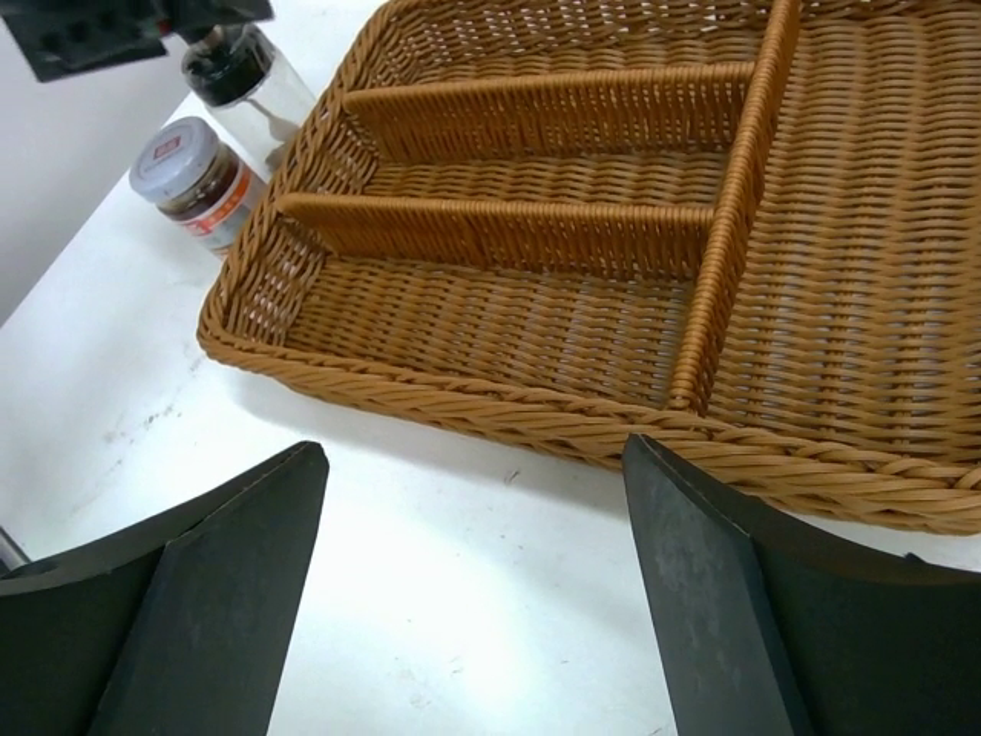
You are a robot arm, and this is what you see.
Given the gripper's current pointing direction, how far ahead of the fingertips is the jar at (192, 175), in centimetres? 24.6 cm
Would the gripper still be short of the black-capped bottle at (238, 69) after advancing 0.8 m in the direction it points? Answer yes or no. no
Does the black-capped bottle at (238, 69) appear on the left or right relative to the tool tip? left
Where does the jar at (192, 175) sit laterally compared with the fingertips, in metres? 0.176 m to the left
